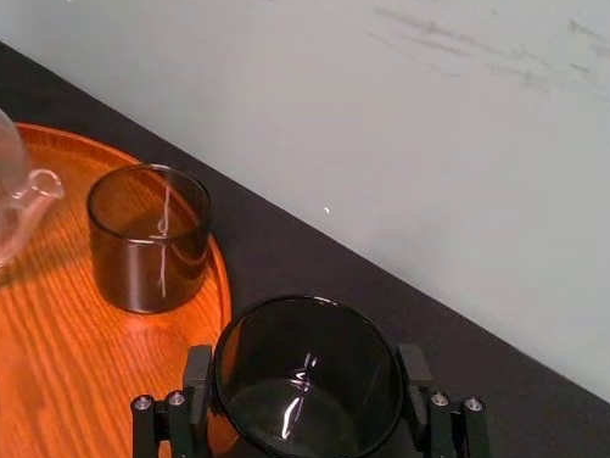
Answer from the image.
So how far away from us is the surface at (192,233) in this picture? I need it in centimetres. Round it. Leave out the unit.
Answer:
25
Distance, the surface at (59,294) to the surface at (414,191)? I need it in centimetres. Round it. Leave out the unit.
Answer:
23
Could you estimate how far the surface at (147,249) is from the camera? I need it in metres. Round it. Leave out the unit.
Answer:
0.25
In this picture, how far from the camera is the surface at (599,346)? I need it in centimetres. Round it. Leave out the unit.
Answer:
31
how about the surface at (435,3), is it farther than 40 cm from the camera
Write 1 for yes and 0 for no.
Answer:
0
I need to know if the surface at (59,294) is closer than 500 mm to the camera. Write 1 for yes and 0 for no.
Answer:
1
